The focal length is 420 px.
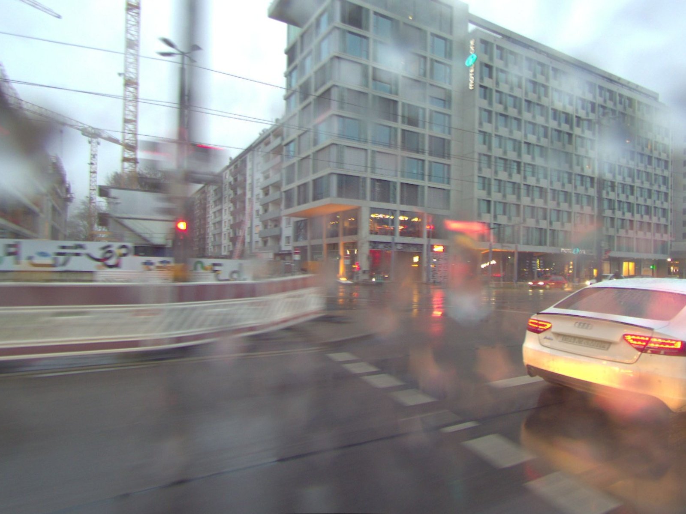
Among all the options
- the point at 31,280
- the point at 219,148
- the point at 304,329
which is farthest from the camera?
the point at 304,329

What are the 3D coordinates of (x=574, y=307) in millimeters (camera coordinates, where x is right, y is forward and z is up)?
(2221, 4093, -466)

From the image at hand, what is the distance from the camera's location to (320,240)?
9.17 meters

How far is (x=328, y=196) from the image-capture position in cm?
4559

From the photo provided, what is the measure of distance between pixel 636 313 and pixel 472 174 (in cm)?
5267

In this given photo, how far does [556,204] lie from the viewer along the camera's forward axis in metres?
63.0

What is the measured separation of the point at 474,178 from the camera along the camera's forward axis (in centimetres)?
5374

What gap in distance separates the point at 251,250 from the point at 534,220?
59939mm

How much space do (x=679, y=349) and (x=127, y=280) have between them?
20.8ft

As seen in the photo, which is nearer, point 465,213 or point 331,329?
point 331,329

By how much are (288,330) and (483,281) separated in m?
41.2

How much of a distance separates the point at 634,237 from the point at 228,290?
84.6 meters

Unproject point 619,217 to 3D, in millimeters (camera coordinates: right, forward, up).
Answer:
(46106, 71401, 6261)

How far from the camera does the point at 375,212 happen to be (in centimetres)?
4222

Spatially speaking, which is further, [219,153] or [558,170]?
[558,170]

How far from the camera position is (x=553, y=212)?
207 ft

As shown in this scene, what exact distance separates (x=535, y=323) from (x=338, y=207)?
48.0 metres

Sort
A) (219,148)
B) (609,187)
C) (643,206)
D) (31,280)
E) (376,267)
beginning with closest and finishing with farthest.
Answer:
(31,280) < (219,148) < (376,267) < (609,187) < (643,206)

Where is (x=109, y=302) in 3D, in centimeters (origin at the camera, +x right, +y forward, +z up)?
(-324, 581, -61)

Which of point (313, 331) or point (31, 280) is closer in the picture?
point (31, 280)

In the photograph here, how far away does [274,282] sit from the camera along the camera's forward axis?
807 cm

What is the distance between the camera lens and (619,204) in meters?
70.9

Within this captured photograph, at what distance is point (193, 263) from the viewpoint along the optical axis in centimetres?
661
